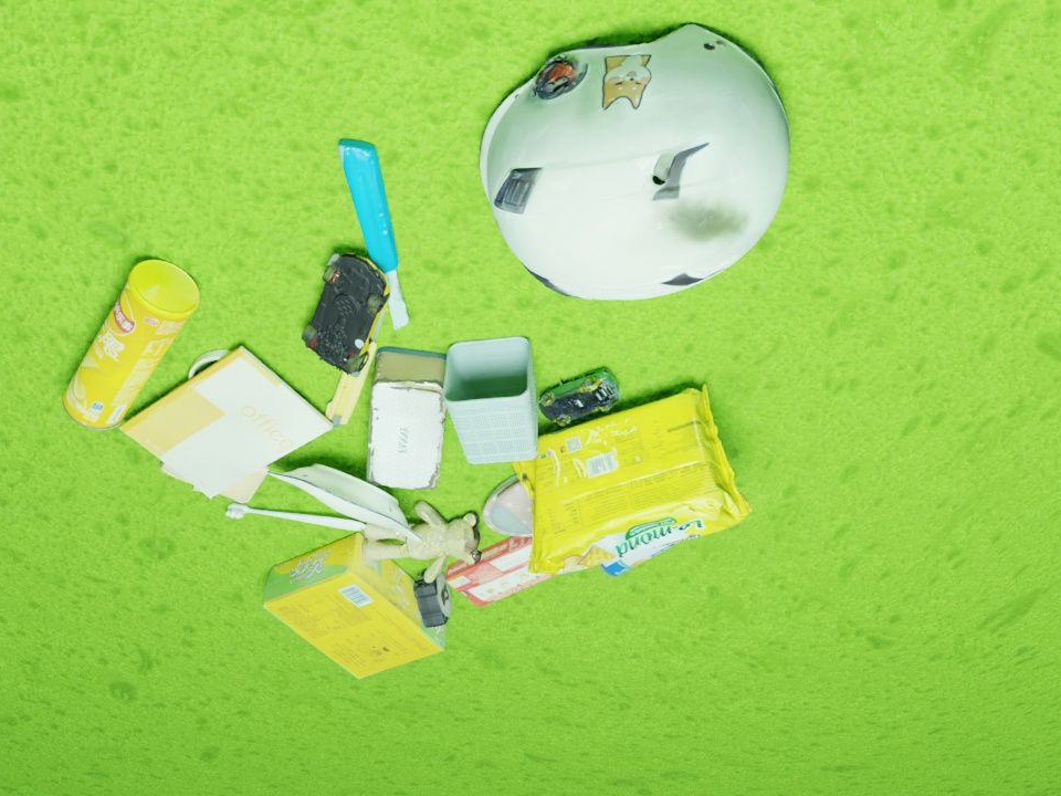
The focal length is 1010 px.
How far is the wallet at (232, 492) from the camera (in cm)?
123.4
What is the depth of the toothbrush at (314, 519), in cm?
128.3
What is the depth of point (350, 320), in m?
1.012
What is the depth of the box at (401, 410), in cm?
112.8
